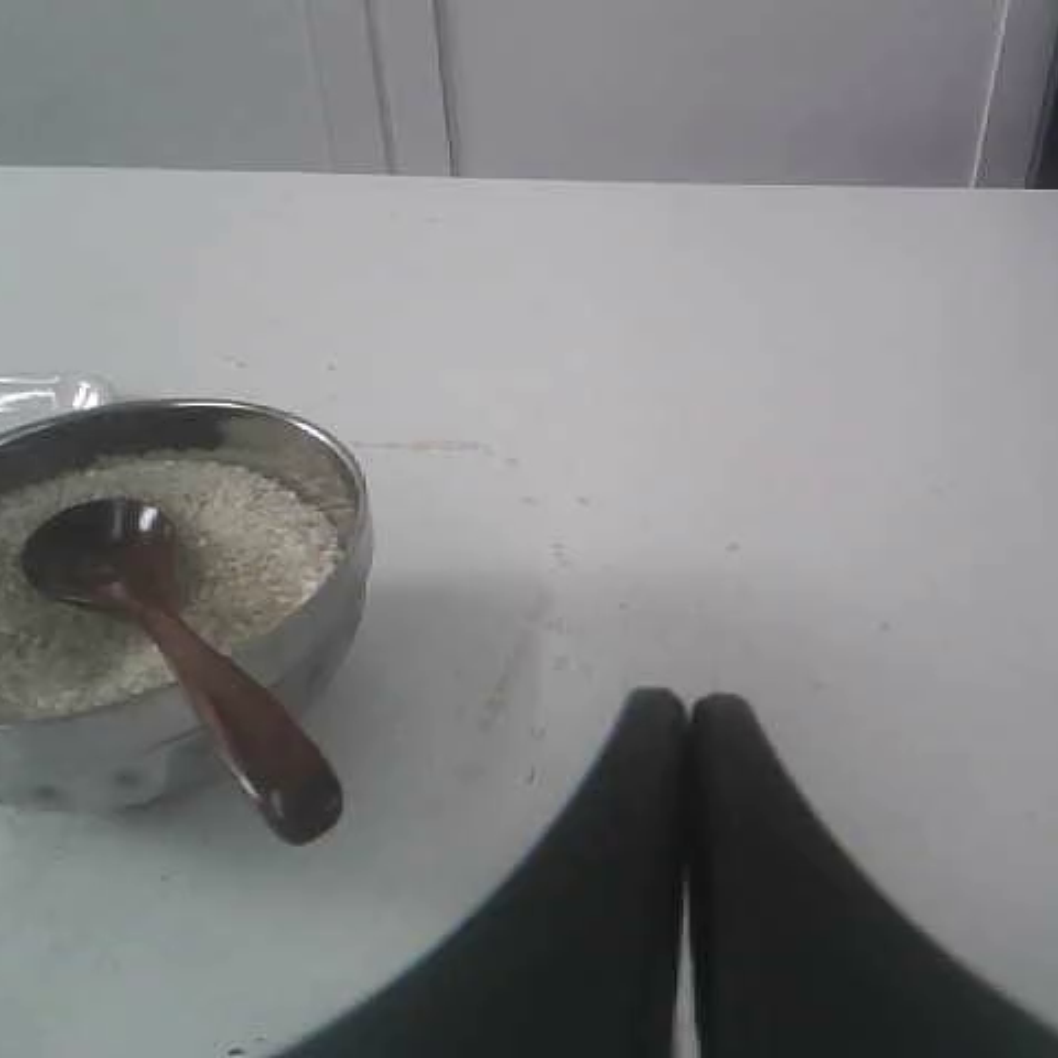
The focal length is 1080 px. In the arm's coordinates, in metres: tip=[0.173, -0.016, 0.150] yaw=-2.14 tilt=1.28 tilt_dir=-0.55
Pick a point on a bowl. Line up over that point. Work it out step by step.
Bowl: pixel (329, 607)
Going straight down, the gripper lands: below the picture
Error right in the picture ≈ -0.093 m
Error up in the picture ≈ 0.129 m
Picture right, in the arm's axes = (cos(yaw), sin(yaw)) = (cos(-2.14), sin(-2.14)) = (-0.539, -0.842)
Picture up, in the arm's axes = (-sin(yaw), cos(yaw)) = (0.842, -0.539)
Move = error right × picture right + error up × picture up = -0.093 × (-0.539, -0.842) + 0.129 × (0.842, -0.539) = (0.159, 0.009) m
Target = tip + move = (0.173, -0.016) + (0.159, 0.009) = (0.332, -0.007) m
Length of the move = √(0.159² + 0.009²) = 0.159 m
Lined up already (within 0.02 m)? 0.159 ≥ 0.02, so no
